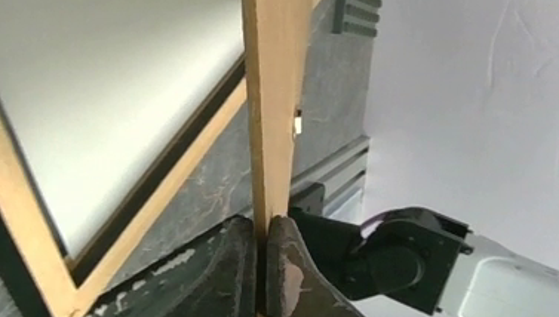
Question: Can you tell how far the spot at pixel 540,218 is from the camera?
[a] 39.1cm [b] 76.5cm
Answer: [b]

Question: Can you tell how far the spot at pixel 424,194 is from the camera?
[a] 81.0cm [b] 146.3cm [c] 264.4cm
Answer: [a]

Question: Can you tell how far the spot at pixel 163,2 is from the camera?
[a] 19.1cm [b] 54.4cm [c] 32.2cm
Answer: [c]

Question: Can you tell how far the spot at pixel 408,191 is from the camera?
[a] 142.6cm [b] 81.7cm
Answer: [b]

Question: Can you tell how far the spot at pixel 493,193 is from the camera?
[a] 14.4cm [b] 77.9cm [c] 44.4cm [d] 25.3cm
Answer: [b]

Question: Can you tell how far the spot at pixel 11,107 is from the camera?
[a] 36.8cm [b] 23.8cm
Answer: [b]

